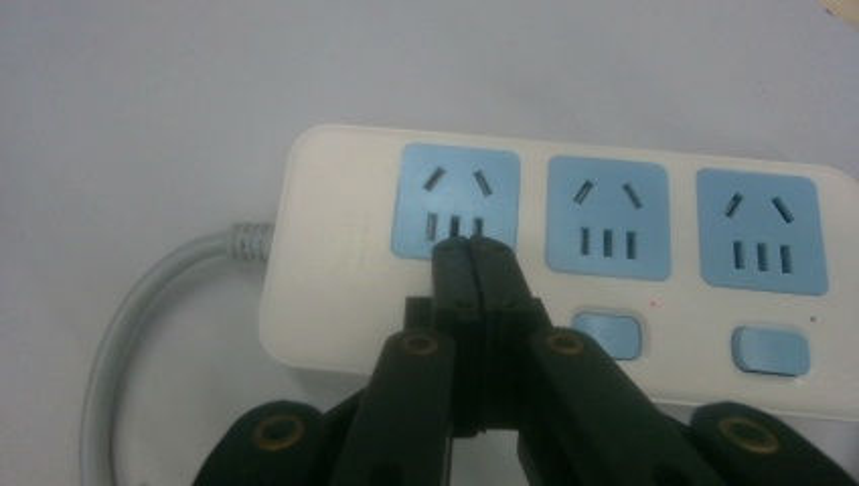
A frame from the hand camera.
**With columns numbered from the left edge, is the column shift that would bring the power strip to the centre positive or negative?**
negative

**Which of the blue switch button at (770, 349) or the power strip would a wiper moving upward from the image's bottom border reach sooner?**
the blue switch button

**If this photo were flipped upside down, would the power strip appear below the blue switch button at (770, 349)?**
yes

